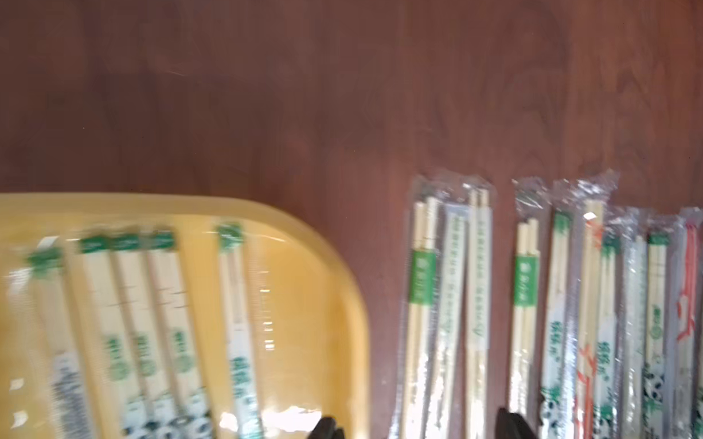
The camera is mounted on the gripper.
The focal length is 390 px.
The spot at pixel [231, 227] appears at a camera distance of 19.0 centimeters.
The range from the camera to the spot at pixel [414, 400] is 21.0 centimeters.
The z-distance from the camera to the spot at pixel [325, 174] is 19.6 centimeters.
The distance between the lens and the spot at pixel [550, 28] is 18.9 centimeters.
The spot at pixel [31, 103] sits 19.3 centimeters from the camera.
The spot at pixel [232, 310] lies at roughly 19.4 centimeters from the camera.
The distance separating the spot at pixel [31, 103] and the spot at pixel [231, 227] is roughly 9.6 centimeters.
